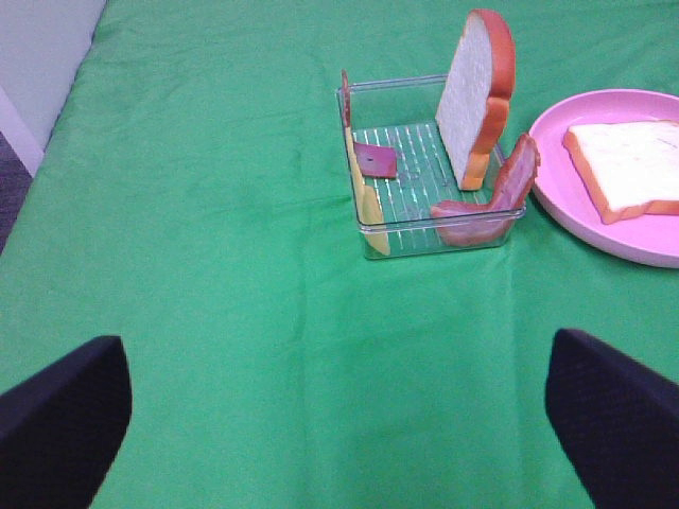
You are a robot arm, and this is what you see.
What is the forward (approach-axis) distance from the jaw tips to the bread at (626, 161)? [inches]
13.9 inches

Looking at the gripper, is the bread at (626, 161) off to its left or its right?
right

